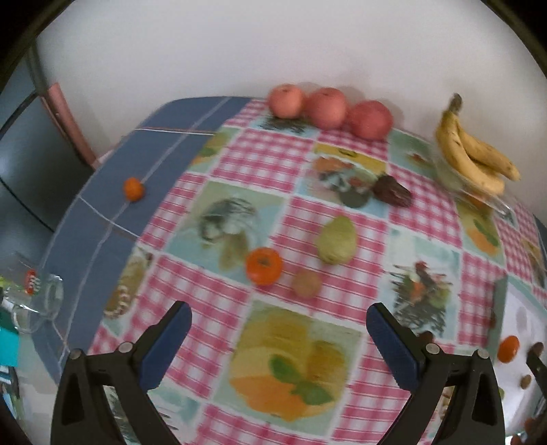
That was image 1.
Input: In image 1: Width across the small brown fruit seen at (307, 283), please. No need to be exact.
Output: 3 cm
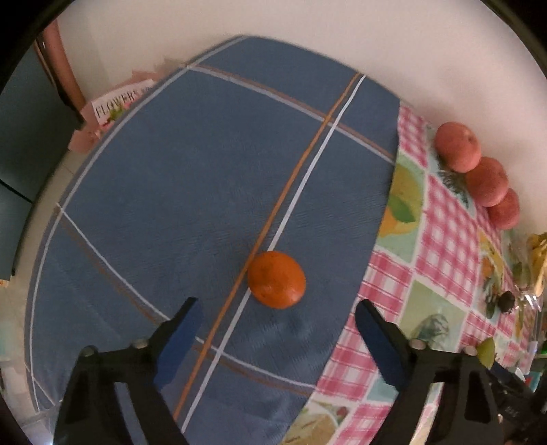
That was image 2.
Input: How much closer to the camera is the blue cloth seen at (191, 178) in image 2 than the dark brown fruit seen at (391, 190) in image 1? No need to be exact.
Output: 7 cm
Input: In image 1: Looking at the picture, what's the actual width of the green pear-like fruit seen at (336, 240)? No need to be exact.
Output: 4 cm
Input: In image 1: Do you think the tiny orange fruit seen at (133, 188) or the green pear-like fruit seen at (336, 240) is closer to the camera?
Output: The green pear-like fruit
